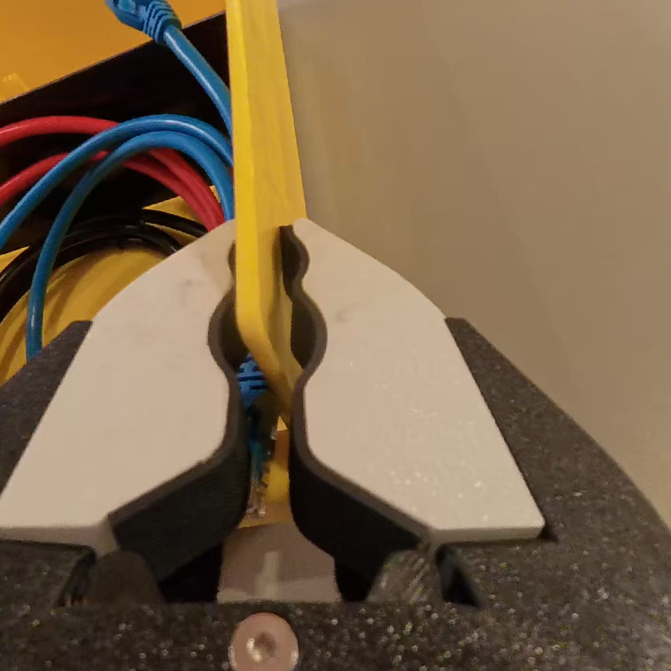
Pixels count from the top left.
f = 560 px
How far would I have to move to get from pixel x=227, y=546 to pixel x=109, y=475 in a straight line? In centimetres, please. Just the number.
12.3
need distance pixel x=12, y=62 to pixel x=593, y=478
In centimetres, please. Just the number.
36.5
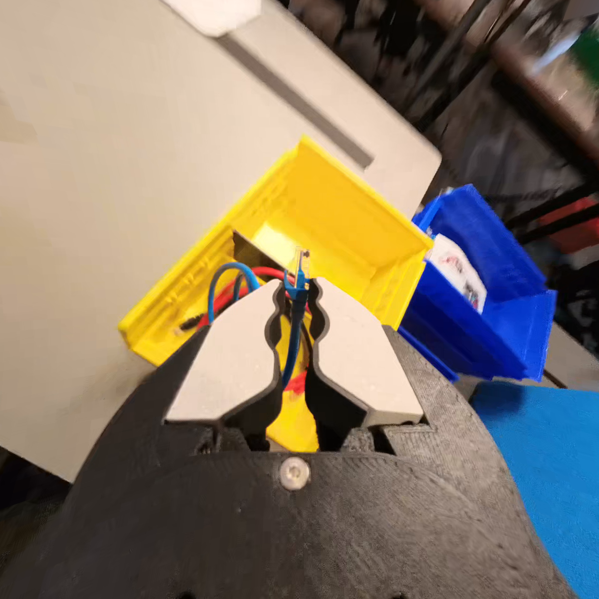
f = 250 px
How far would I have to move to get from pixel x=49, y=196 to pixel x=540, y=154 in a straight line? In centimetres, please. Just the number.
381.2
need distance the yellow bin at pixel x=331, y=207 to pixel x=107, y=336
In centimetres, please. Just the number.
31.4
